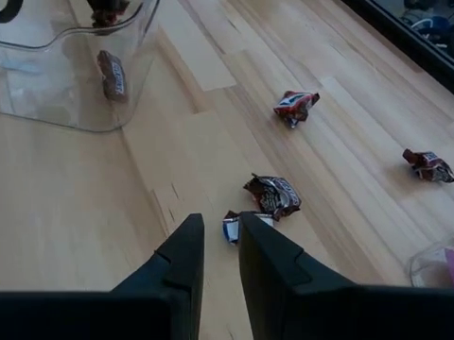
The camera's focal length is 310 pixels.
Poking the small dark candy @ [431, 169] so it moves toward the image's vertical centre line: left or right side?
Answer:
Right.
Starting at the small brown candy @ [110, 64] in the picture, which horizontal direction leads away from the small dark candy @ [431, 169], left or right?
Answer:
Left.
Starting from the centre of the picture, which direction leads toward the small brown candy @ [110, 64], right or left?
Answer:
Left.
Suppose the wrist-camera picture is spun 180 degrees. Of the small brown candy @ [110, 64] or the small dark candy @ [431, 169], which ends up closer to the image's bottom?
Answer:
The small brown candy.
